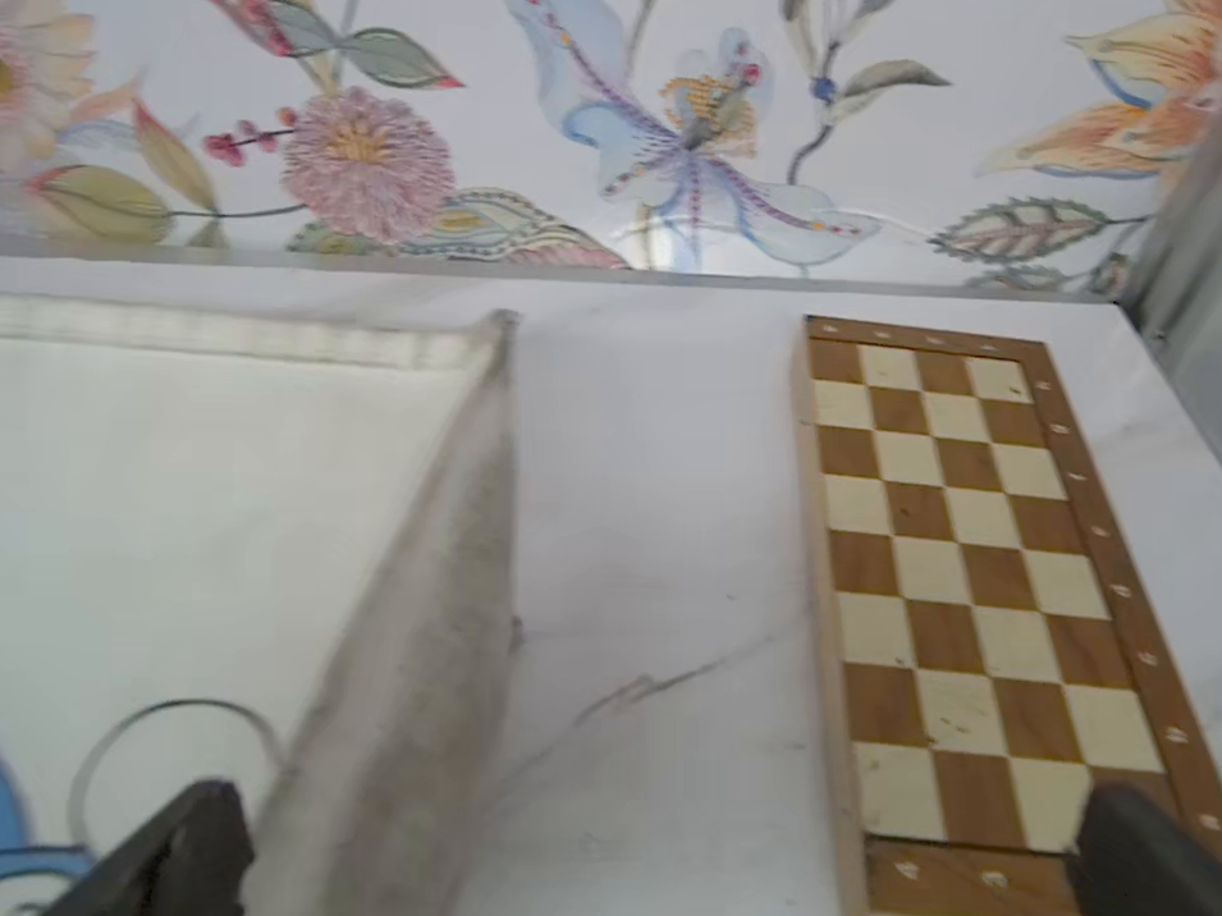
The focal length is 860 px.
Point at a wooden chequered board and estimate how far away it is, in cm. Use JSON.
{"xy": [1003, 691], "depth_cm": 28.9}
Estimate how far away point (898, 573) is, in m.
0.318
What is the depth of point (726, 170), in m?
0.488
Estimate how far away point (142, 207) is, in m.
0.467
